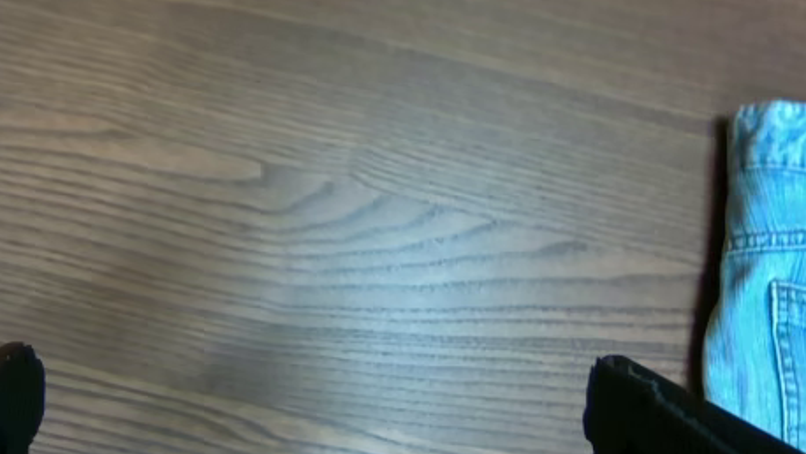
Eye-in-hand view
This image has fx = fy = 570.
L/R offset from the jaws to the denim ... Right: 25.5cm.
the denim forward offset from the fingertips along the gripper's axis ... 16.3cm.
